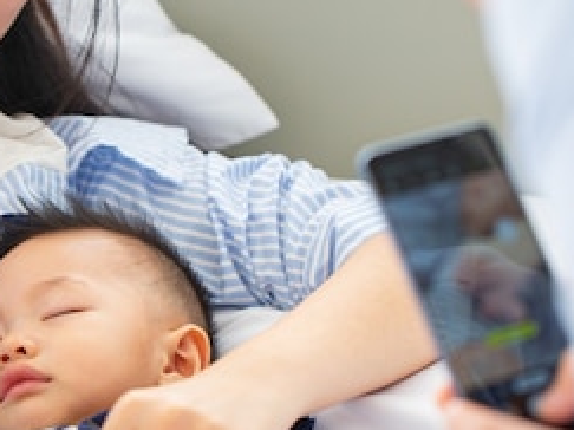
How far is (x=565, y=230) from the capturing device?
23.6 inches

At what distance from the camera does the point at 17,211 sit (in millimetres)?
1463

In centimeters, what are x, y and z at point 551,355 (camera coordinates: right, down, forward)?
(13, 7, 92)

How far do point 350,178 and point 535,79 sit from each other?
1.41m

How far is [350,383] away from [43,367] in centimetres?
22

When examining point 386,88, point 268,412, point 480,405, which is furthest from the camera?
point 386,88

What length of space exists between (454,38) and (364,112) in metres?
0.13

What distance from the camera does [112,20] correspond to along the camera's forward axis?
5.86 ft

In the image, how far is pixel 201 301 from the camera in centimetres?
146

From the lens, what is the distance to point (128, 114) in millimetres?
1770

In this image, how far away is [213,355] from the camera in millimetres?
1446

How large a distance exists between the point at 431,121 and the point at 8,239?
0.65 metres

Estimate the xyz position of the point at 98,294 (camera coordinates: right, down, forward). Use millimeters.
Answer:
(-142, 59, 1358)

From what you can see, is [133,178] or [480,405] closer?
[480,405]

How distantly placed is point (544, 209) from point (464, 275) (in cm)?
75

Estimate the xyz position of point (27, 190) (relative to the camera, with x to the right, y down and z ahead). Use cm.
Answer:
(-21, -2, 148)

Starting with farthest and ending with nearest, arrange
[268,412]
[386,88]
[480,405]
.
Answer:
[386,88], [268,412], [480,405]

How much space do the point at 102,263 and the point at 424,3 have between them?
65 cm

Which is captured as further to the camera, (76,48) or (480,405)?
(76,48)

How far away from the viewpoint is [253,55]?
1.96 meters

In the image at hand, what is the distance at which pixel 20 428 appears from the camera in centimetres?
132

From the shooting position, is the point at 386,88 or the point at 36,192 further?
the point at 386,88

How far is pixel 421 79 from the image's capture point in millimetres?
1939
